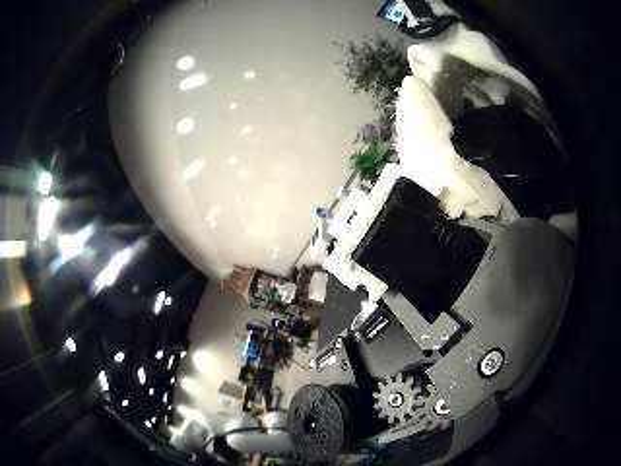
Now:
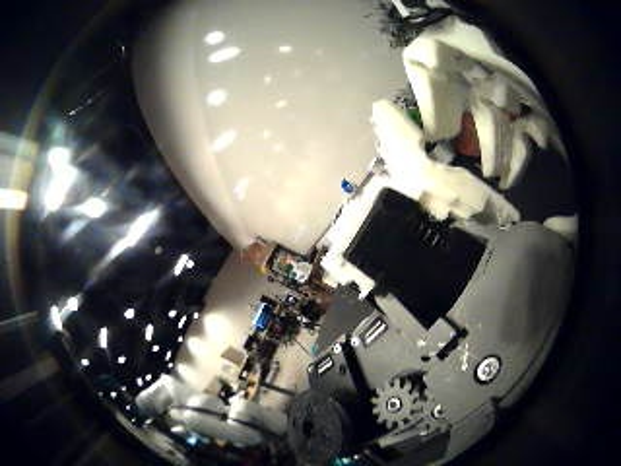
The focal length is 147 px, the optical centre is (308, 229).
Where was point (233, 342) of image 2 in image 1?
[227, 376]
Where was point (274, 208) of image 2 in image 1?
[251, 235]
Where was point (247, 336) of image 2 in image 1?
[240, 368]
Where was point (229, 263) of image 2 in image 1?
[208, 295]
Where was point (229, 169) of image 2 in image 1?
[204, 201]
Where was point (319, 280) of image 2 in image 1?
[305, 298]
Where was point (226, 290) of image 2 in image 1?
[209, 324]
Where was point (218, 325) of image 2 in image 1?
[207, 361]
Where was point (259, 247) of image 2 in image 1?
[238, 275]
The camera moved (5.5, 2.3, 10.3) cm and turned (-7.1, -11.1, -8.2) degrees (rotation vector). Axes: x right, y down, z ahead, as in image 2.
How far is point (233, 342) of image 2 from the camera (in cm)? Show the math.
Match in image 1: (227, 376)
Lens distortion: too large to triangulate
Estimated depth ~ 461.2 cm
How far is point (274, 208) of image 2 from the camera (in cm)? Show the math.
Match in image 1: (251, 235)
Lens distortion: small
Corrected for the turn = (251, 235) rotated by (7.1, 11.1, 8.2) degrees = (283, 211)
Parallax in x = 283 - 274 = 9 px, too small to triangulate
Estimated depth ~ 160.7 cm
